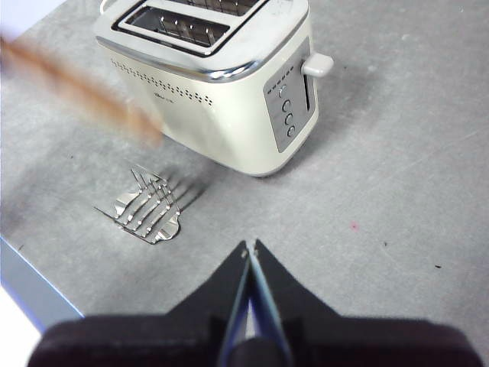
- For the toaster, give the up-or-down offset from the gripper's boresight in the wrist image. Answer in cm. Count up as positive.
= +5.3
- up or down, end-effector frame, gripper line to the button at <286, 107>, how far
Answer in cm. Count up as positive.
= +1.3
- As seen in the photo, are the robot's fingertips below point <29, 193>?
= yes
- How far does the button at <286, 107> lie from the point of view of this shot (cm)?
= 37.2
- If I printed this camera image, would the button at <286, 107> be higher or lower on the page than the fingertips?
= higher
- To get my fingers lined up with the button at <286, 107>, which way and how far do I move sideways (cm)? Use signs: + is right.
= +3.8
